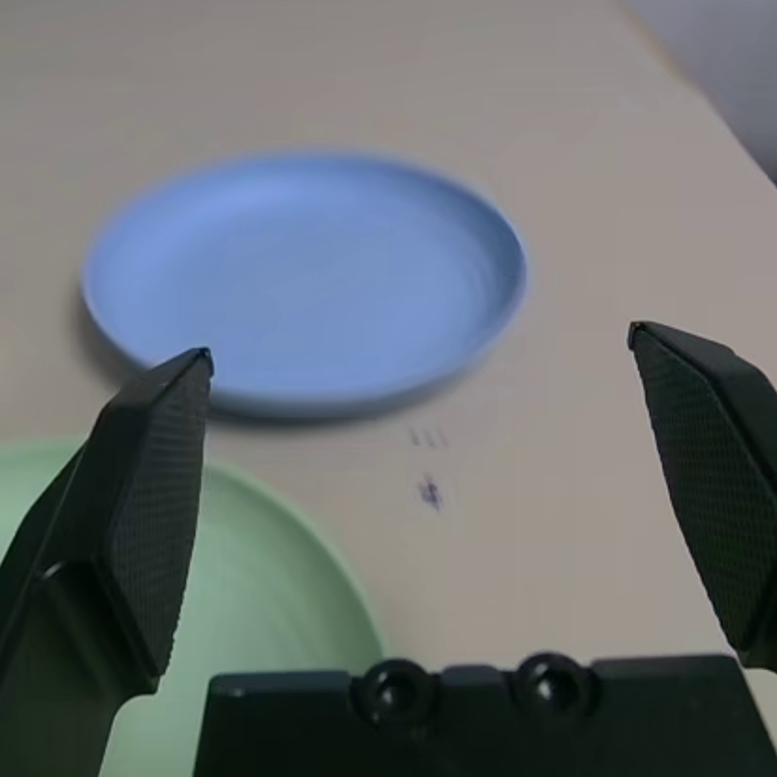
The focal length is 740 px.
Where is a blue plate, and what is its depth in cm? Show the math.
Pixel: (345, 279)
Edges: (83, 285), (523, 285)
Size in the image = 523 − 83 = 440 px
Actual size ≈ 18.5 cm
Distance = focal length × actual size / size in the image = 740 × 18.5 / 440 = 31.1 cm
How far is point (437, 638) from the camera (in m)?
0.210
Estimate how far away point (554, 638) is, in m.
0.210
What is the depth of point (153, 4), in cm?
69.3
